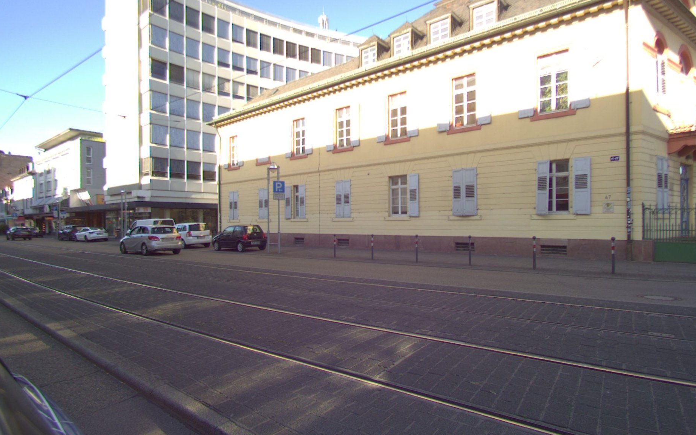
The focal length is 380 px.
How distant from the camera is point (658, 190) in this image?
44.0 ft

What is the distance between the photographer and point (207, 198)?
4151 cm

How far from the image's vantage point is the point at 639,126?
499 inches

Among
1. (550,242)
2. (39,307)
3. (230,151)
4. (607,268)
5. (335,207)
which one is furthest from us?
(230,151)

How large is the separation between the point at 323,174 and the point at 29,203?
233 feet

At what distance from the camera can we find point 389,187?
63.0ft

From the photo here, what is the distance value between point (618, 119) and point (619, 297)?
8.78 meters

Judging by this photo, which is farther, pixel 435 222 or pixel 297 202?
pixel 297 202

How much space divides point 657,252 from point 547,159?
458 cm

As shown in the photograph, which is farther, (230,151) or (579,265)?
(230,151)

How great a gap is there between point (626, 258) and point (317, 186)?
15.0 meters

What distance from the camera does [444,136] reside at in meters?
17.2

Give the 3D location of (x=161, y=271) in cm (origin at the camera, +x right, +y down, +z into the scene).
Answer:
(-591, 165, 1193)

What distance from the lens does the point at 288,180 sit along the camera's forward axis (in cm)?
2385

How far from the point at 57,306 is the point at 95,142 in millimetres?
55826

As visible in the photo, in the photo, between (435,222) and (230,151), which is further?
(230,151)

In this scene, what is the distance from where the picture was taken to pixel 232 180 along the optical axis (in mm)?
27739

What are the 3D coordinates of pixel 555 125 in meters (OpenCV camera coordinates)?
(7.87, -3.37, 14.30)

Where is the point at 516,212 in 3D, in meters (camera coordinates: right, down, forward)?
(6.78, -0.18, 15.22)

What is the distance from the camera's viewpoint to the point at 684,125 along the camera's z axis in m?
14.0

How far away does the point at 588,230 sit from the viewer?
44.8 ft

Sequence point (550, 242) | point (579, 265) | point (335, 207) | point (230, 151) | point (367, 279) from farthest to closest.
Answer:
point (230, 151) → point (335, 207) → point (550, 242) → point (579, 265) → point (367, 279)

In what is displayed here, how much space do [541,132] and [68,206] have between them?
62119 mm
